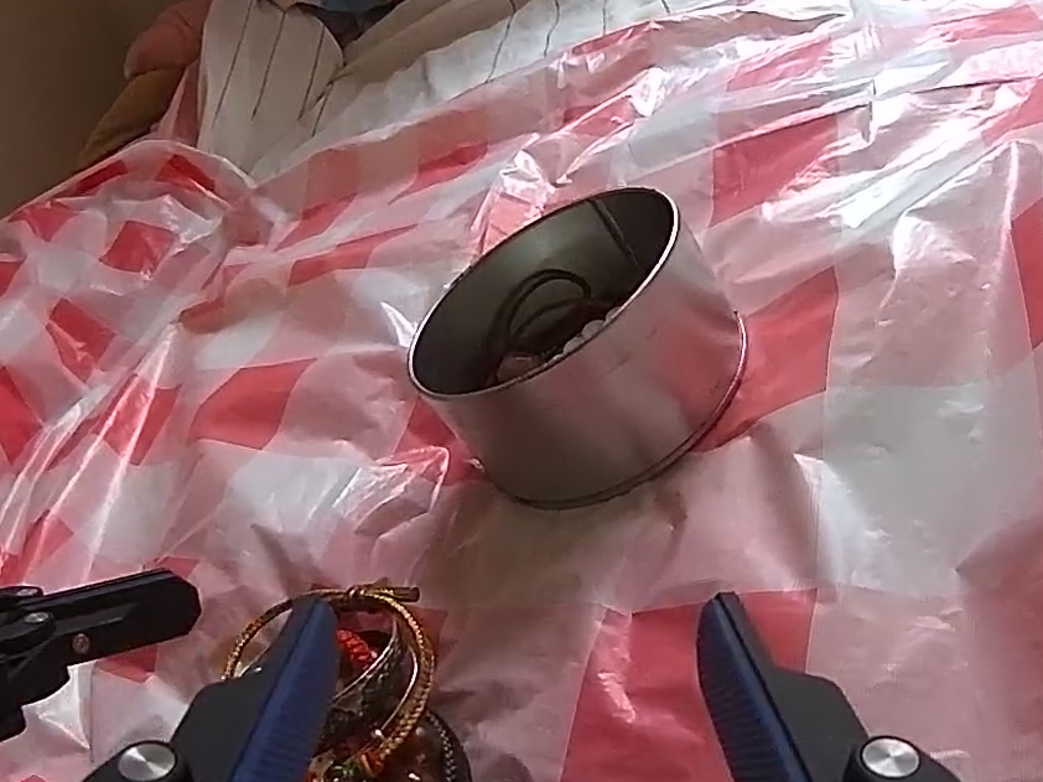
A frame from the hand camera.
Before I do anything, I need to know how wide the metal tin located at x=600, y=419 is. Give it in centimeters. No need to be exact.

9 cm.

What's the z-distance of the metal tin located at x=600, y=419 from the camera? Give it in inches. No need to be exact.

8 in.

